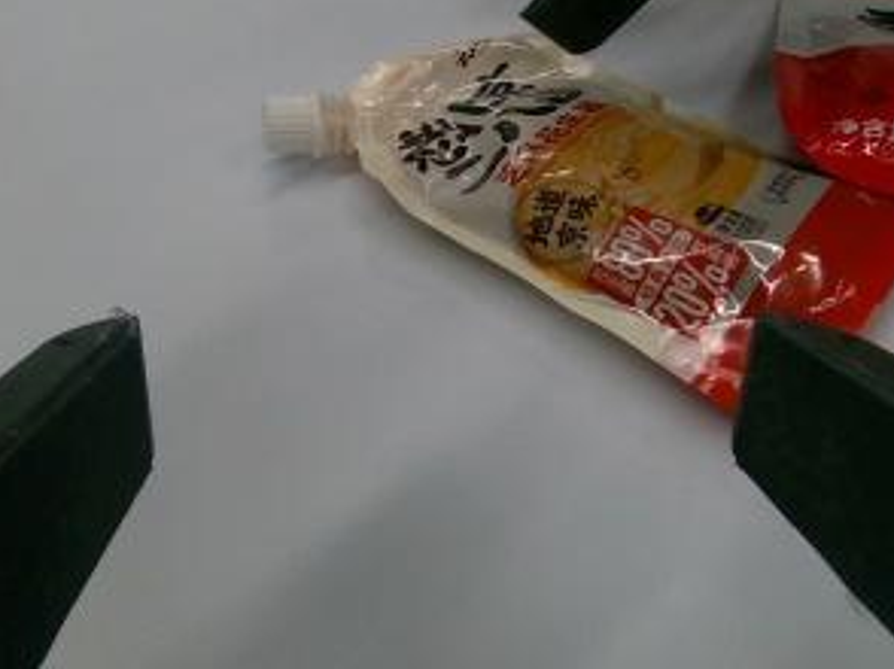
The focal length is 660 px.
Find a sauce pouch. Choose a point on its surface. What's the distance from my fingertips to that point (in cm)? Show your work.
Where the fingertips would meet: at (432, 341), depth ≈ 11.2 cm
Sauce pouch: at (673, 235), depth ≈ 15.5 cm
Ahead = object depth − fingertip depth = 15.5 − 11.2 = 4.3 cm
Right of the fingertips ≈ 6.1 cm
Down from the fingertips ≈ -2.2 cm
Straight-line distance = √(ahead² + right² + down²) = √(4.3² + 6.1² + (-2.2)²) = 7.8 cm
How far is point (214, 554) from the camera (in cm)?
14.3
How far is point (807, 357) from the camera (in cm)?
8.0
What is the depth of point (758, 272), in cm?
14.6
